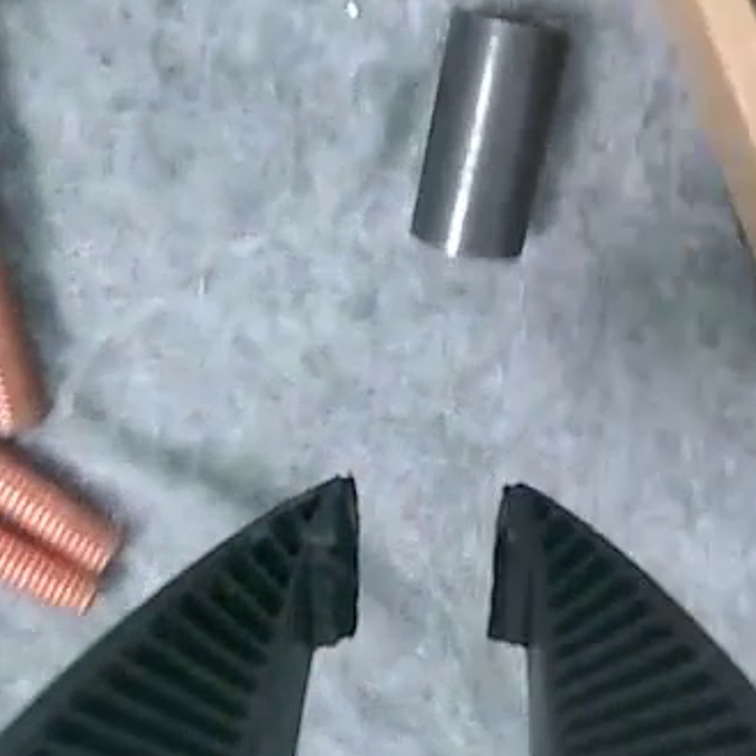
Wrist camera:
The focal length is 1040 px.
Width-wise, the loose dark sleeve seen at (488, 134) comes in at 0.7 inches.
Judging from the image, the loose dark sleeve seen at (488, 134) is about 1.4 inches long.
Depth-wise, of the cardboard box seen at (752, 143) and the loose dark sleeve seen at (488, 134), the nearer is the cardboard box.
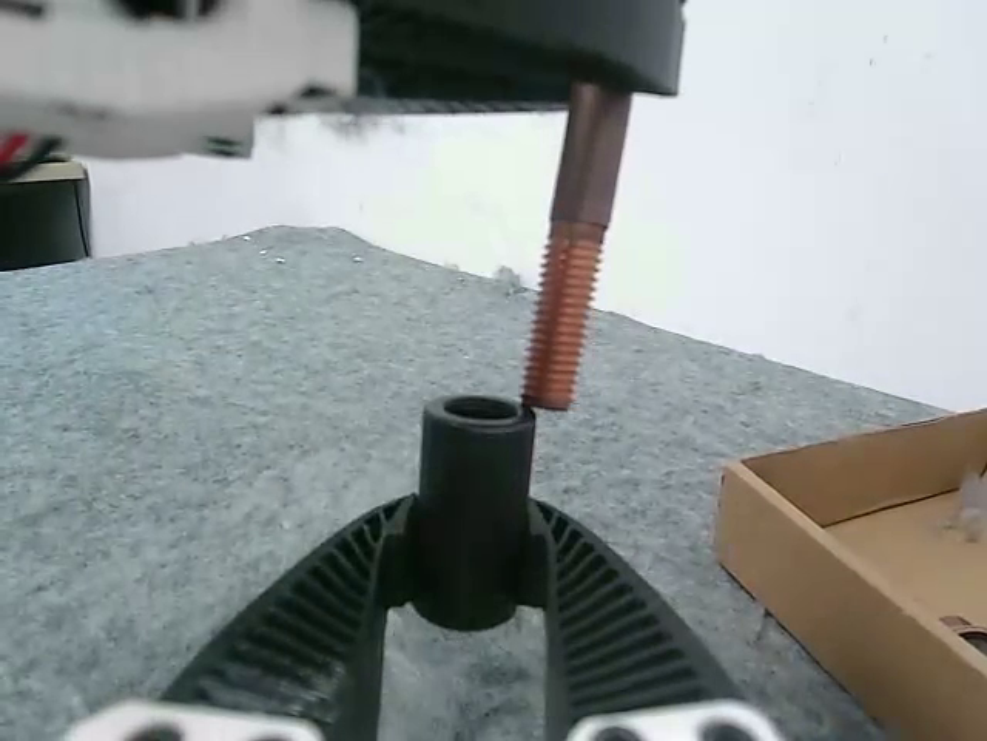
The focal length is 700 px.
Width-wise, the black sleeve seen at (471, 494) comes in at 0.8 inches.
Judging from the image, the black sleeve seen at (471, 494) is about 1.5 inches long.
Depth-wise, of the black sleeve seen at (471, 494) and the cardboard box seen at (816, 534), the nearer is the black sleeve.
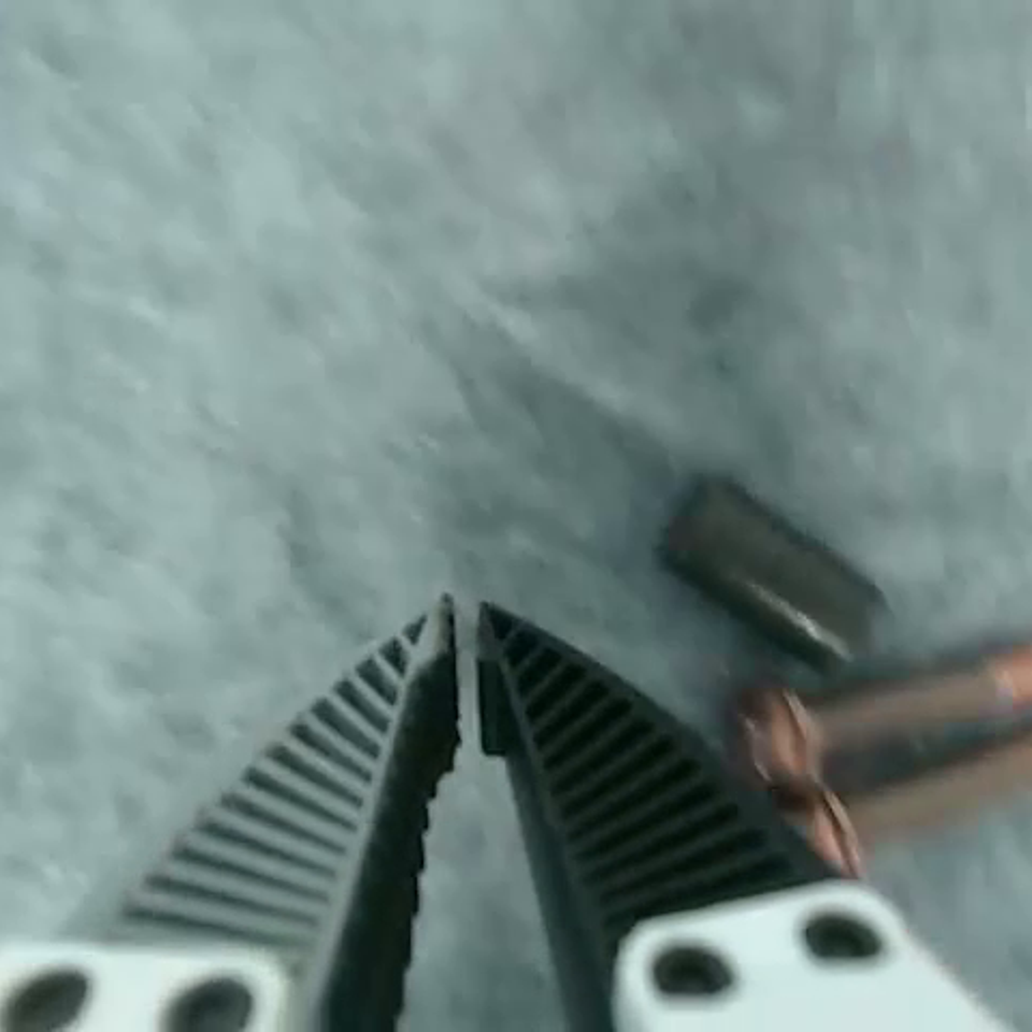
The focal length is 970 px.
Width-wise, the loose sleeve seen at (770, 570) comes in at 0.7 inches.
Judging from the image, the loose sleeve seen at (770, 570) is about 1.6 inches long.
